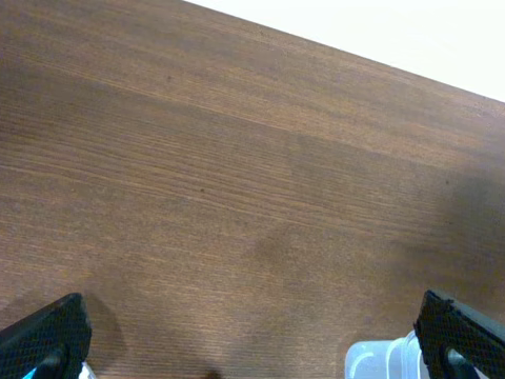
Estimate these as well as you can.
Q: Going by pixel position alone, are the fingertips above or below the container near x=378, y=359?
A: The fingertips appear above the container near x=378, y=359 in the picture.
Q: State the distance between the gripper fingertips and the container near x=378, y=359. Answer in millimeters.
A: Distance from the claw tips to the container near x=378, y=359 is estimated at 267 mm.
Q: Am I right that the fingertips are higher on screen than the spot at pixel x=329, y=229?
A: No.
